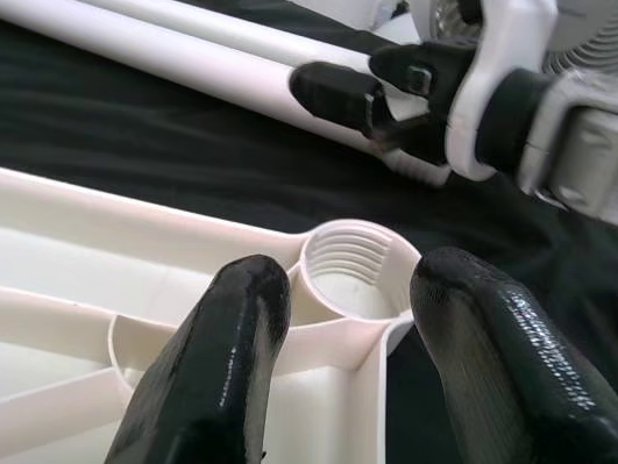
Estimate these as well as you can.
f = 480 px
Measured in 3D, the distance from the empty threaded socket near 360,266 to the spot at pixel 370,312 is 0.023 meters.
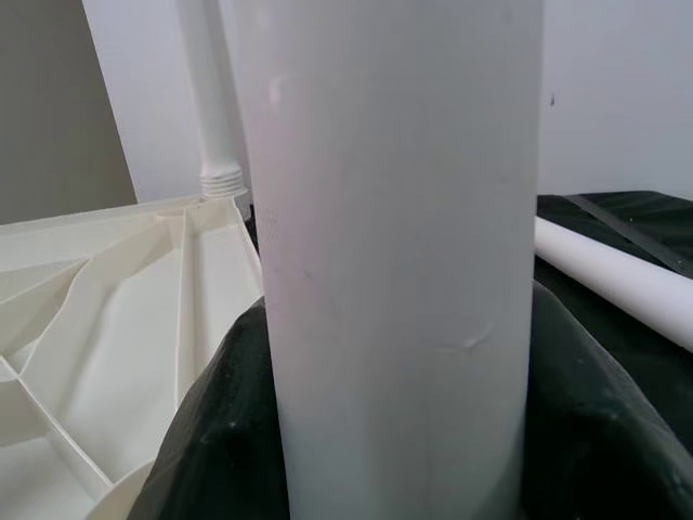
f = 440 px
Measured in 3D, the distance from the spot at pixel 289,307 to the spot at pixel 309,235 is 0.010 meters.
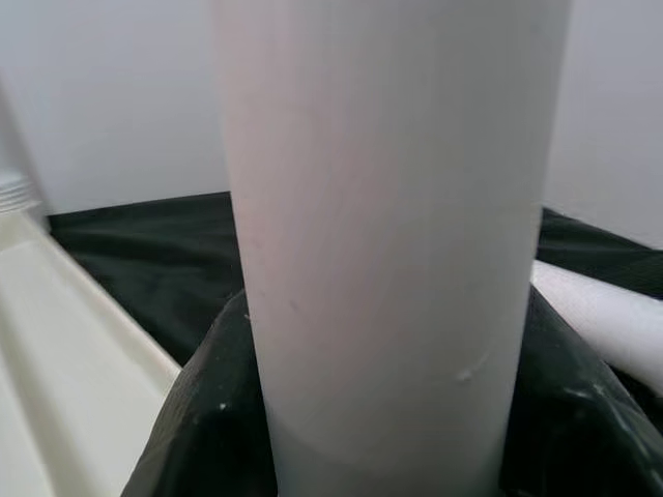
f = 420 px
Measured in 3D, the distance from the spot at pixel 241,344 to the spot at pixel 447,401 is 0.029 meters.
